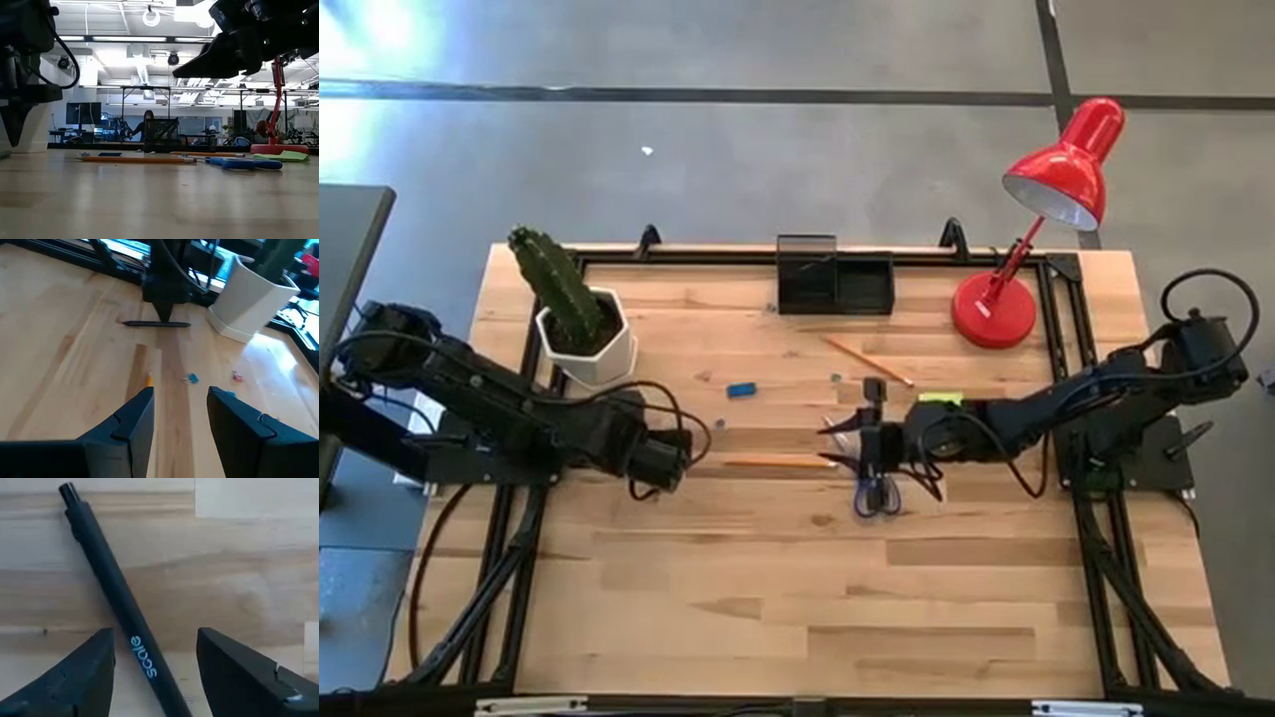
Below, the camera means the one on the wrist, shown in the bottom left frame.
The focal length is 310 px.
- the dark pen located at (102, 559) left-right relation to gripper: Left
- the dark pen located at (102, 559) depth estimate: 12 cm
